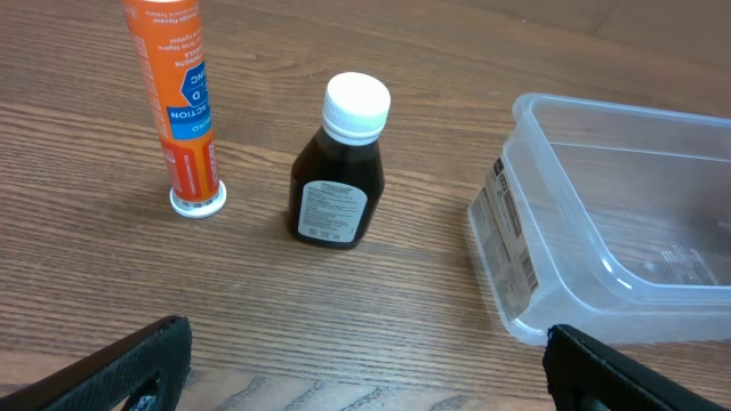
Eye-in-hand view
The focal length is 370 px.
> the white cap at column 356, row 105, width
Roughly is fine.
3 cm
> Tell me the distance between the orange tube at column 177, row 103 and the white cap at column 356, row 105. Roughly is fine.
8 cm
